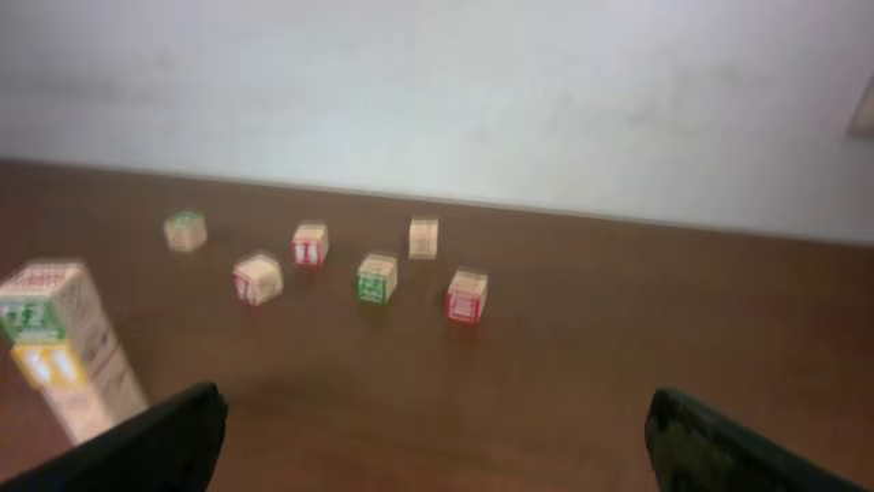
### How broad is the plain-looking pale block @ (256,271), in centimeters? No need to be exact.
4 centimeters.

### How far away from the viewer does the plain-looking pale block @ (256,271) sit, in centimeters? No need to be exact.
41 centimeters.

